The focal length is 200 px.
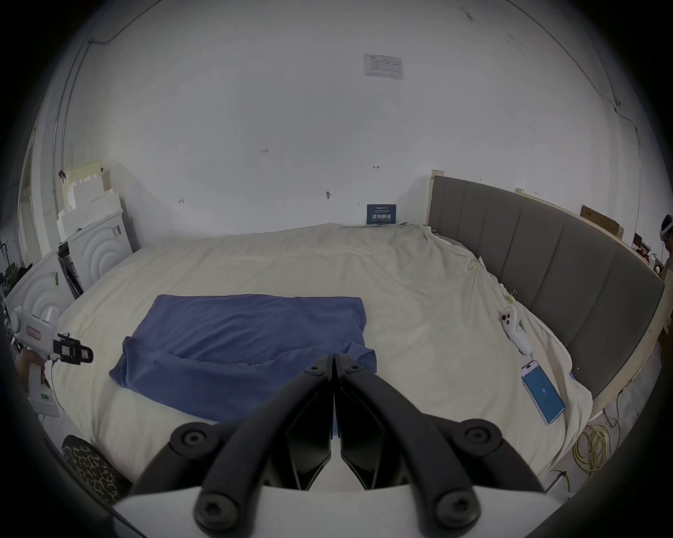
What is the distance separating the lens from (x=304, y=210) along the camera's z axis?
1107 mm

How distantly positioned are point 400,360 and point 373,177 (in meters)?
0.977

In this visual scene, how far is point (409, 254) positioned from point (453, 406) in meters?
0.551

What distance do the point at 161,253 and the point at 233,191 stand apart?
586 mm

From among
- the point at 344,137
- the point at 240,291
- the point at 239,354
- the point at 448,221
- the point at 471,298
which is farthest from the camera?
the point at 344,137

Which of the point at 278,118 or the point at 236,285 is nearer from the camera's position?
the point at 236,285

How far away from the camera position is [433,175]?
3.119 ft

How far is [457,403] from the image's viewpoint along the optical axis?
251 mm

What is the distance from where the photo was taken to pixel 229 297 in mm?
525

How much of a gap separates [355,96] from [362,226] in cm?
73.9

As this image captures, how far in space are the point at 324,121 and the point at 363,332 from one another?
40.78 inches

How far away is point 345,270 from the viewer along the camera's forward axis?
0.636 m

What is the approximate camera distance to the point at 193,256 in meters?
0.806

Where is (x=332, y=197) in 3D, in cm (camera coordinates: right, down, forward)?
(-2.3, -40.5, 108.0)

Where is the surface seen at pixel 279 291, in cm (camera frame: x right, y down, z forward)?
(-16.5, 6.3, 55.6)

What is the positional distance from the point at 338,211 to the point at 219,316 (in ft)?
2.842

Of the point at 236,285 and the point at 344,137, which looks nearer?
the point at 236,285

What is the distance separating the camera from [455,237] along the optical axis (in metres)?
0.767

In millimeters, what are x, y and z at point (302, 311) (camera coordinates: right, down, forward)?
(-84, 102, 475)

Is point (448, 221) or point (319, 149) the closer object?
point (448, 221)

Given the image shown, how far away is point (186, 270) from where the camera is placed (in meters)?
0.677

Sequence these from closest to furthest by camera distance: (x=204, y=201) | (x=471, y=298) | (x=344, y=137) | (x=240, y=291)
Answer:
(x=471, y=298) < (x=240, y=291) < (x=344, y=137) < (x=204, y=201)

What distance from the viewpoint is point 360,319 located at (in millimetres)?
440
